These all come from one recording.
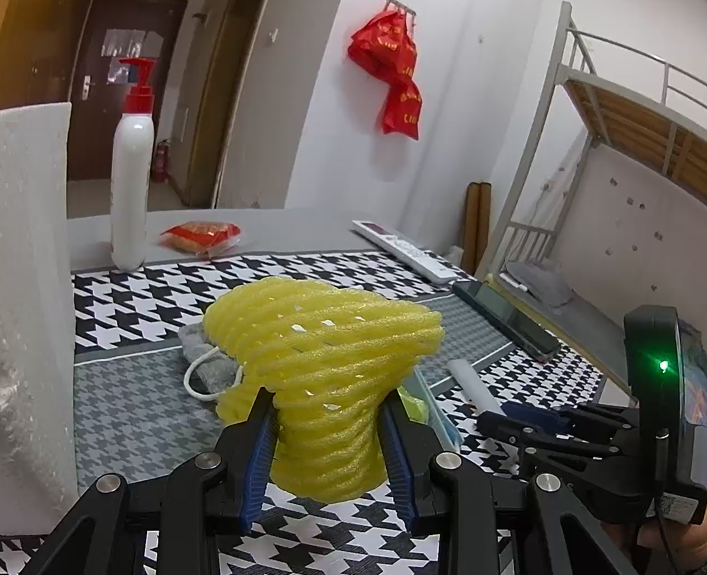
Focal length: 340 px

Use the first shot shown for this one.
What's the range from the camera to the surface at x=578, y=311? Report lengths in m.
1.53 m
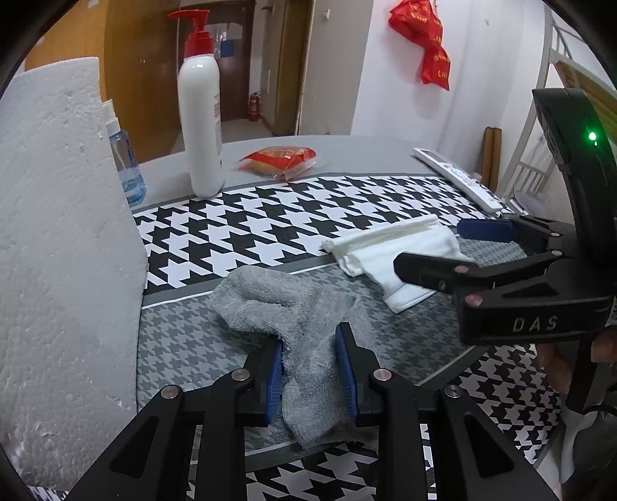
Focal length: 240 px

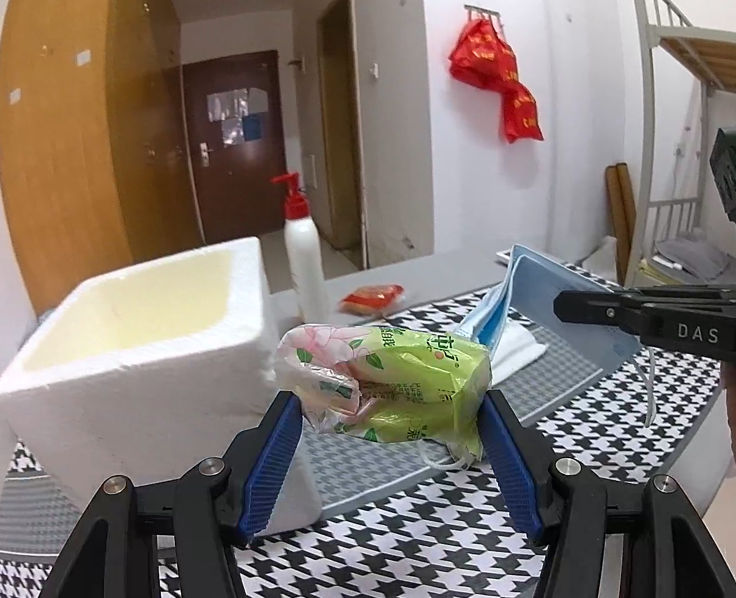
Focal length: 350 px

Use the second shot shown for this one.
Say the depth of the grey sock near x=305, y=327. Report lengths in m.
0.12 m
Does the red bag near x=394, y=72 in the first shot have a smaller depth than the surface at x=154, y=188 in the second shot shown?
no
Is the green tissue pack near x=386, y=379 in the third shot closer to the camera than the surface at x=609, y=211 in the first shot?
yes
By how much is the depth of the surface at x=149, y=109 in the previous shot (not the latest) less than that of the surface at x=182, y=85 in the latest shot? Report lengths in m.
1.57 m
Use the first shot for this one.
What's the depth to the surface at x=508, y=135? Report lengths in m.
2.16 m
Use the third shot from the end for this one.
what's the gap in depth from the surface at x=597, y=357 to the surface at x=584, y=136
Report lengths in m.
0.60 m
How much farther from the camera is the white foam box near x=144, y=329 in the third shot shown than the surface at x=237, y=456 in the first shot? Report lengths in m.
0.20 m
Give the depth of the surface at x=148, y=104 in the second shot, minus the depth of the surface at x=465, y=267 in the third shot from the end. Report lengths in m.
-1.14 m
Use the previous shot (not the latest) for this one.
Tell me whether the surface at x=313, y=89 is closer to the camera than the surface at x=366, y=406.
no
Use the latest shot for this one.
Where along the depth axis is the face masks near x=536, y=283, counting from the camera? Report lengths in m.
0.20 m
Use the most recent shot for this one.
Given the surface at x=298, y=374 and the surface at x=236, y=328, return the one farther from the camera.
the surface at x=236, y=328
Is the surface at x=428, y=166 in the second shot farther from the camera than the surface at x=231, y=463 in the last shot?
yes
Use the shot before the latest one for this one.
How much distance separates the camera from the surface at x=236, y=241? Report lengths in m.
0.18 m
